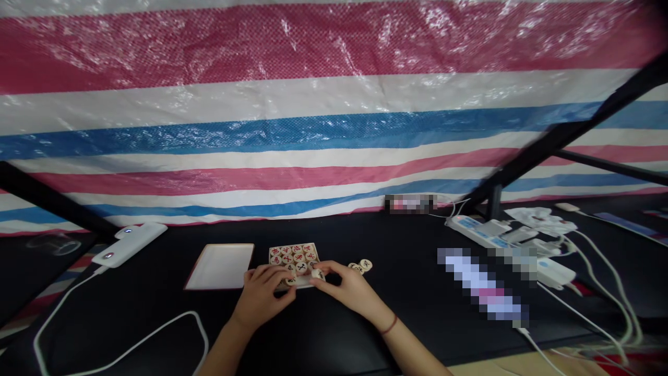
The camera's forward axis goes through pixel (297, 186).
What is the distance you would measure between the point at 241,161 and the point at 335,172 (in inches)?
8.10

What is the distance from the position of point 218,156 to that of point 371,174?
0.339 m

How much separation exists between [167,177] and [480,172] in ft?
2.681

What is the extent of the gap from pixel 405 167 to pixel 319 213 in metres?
0.287

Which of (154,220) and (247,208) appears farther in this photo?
(154,220)

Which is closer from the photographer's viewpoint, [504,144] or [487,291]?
[487,291]

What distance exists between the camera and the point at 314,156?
0.326 meters

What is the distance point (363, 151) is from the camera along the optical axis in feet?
1.060

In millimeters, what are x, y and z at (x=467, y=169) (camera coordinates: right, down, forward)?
(484, -66, 469)

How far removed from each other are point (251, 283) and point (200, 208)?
262 mm

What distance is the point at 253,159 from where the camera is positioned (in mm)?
331

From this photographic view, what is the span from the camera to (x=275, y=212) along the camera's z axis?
44.8 cm

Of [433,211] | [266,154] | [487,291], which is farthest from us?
[433,211]

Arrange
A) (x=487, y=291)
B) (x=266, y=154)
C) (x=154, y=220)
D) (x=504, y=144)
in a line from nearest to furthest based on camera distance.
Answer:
(x=266, y=154) < (x=487, y=291) < (x=504, y=144) < (x=154, y=220)

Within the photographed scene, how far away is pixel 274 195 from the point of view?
404 millimetres

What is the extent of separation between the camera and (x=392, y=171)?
1.281 feet

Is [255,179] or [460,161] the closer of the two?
[255,179]

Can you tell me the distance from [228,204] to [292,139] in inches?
10.38

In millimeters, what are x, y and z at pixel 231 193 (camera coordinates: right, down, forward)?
(-156, 20, 388)

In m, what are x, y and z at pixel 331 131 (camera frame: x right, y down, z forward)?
(0.054, -0.119, 0.266)

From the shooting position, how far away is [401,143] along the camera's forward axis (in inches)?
12.26

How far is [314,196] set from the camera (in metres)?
0.419

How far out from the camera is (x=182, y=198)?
0.379 metres
